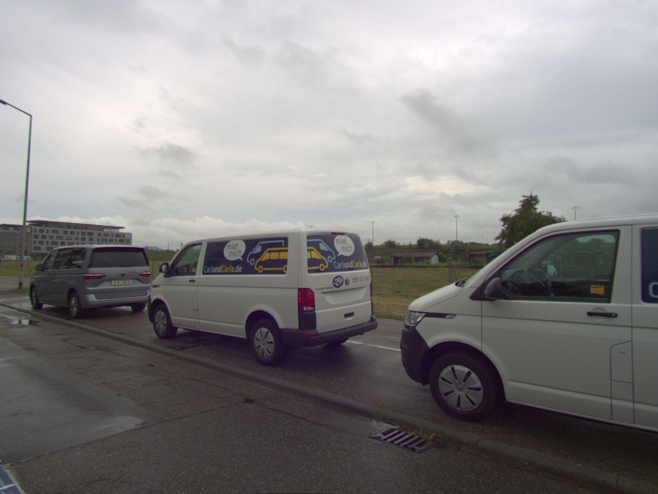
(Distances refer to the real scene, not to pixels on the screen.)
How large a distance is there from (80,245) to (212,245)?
5587mm

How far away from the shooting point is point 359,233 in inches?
267

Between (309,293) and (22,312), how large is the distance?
34.1 ft

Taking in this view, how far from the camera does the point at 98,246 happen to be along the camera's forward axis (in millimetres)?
10159

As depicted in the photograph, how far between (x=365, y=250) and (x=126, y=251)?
7253 mm

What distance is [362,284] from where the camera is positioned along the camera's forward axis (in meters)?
6.53

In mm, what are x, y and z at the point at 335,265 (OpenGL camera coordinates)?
(83, -259, -5996)

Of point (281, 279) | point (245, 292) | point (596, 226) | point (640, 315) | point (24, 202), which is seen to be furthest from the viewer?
point (24, 202)

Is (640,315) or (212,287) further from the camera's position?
(212,287)

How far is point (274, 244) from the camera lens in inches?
236

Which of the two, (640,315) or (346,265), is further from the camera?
(346,265)

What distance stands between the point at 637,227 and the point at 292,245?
3760 millimetres

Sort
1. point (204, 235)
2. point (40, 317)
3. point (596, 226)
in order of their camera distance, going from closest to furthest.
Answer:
point (596, 226), point (204, 235), point (40, 317)

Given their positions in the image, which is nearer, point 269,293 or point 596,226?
point 596,226

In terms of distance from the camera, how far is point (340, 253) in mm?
6121

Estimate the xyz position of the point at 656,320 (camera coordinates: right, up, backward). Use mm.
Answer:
(2433, -534, -3252)

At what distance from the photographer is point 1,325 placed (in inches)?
346

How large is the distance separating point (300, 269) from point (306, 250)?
0.27m

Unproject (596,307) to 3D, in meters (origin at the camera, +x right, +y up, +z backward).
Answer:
(2.10, -0.46, -3.41)

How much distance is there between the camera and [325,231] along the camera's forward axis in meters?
5.99

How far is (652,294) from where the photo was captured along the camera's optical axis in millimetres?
3277

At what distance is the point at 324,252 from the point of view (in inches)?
230

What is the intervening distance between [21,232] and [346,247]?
1923 cm
